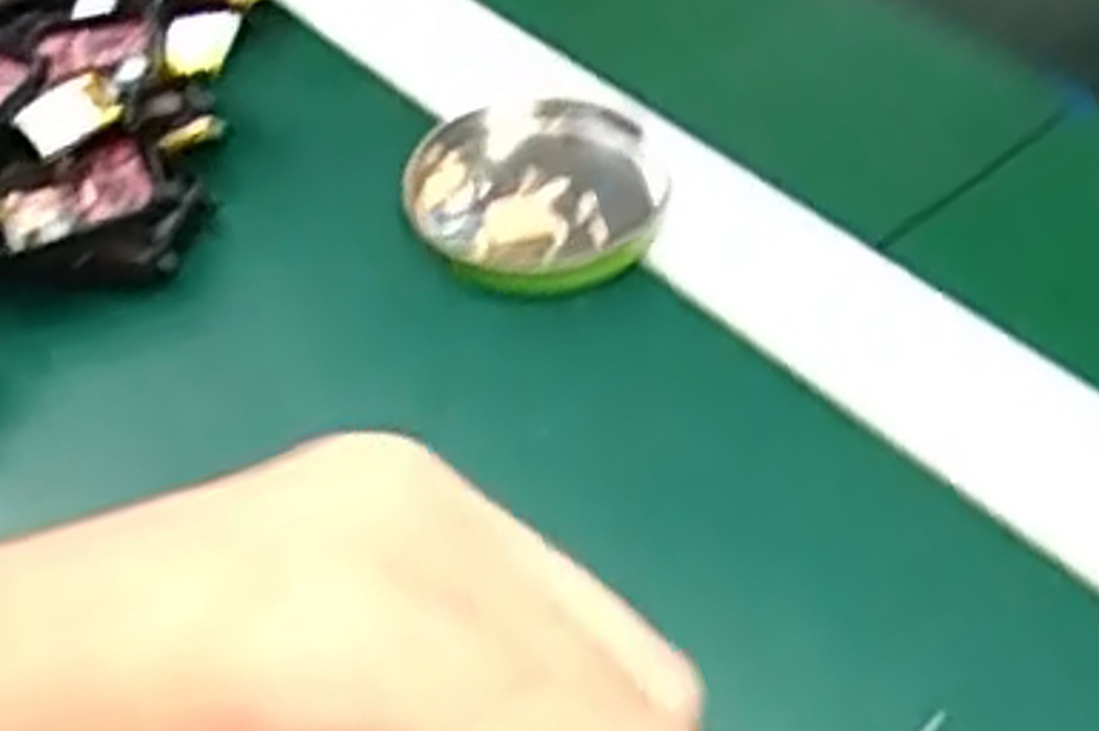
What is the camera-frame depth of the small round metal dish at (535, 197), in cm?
42.2
